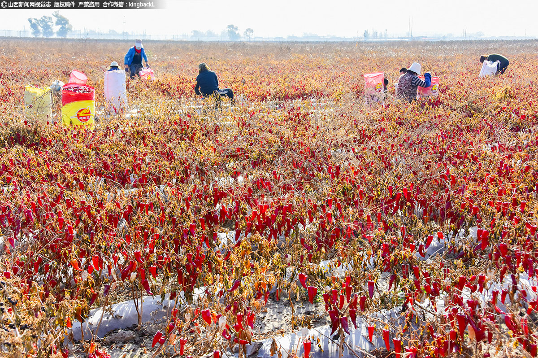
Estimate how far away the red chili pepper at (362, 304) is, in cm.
185.6
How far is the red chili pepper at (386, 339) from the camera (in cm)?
165.1
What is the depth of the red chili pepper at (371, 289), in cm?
196.6
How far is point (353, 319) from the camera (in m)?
1.735
